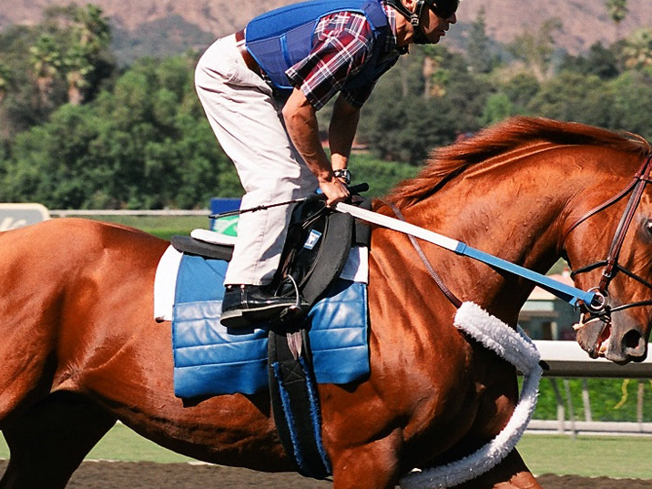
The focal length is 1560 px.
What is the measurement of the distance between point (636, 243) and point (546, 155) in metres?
0.43

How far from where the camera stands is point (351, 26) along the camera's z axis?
4.57m

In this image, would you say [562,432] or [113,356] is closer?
[113,356]

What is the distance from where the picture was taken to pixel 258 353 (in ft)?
15.6

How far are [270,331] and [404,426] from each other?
19.4 inches

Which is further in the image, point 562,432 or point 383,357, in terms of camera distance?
point 562,432

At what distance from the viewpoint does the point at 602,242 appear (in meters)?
4.82

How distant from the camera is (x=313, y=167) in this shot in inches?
185

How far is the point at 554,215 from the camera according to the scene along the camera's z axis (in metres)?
4.91

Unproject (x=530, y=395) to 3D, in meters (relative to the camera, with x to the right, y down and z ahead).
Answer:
(0.63, 0.47, 4.88)

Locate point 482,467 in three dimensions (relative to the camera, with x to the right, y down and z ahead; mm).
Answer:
(479, 685, 4802)

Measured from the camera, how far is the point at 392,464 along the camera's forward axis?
465 cm

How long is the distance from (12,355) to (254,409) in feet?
2.62

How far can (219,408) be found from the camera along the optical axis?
4.83m

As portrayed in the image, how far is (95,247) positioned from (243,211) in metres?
0.65

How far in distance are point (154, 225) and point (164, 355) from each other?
209ft

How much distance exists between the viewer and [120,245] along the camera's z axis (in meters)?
5.09

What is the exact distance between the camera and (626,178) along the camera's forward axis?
16.0 feet

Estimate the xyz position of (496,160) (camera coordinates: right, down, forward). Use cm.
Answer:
(54, -27, 504)

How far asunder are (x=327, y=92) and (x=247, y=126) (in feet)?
1.14
